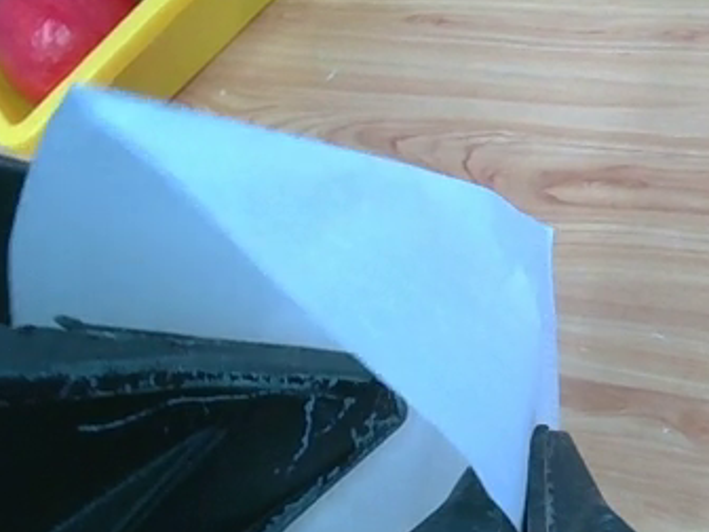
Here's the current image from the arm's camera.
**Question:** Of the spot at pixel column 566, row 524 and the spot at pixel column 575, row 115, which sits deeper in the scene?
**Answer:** The spot at pixel column 575, row 115

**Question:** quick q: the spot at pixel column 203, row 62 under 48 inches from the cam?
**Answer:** Yep

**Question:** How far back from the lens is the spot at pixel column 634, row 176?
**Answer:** 15.6 inches

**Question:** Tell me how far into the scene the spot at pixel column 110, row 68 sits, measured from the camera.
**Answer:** 18.7 inches

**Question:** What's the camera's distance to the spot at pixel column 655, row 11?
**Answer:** 16.4 inches

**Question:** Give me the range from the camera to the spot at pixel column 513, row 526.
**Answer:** 3.8 inches

